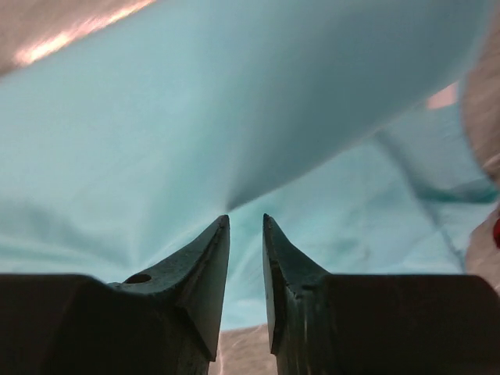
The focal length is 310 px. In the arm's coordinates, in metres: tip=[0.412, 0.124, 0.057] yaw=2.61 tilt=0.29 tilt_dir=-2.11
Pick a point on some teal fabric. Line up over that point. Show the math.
Teal fabric: at (193, 112)
Spot straight below the gripper: (247, 175)
Error right in the picture ~ -0.028 m
Error up in the picture ~ 0.040 m
Picture right, in the arm's axes = (cos(yaw), sin(yaw)) = (cos(2.61), sin(2.61)) = (-0.862, 0.507)
Picture up, in the arm's axes = (-sin(yaw), cos(yaw)) = (-0.507, -0.862)
Move = error right * picture right + error up * picture up = -0.028 * (-0.862, 0.507) + 0.040 * (-0.507, -0.862) = (0.004, -0.049) m
Goal = tip + move = (0.412, 0.124) + (0.004, -0.049) = (0.416, 0.075) m
Length of the move = sqrt(0.004**2 + (-0.049)**2) = 0.049 m
Already lined up (within 0.02 m)? 0.049 >= 0.02, so no
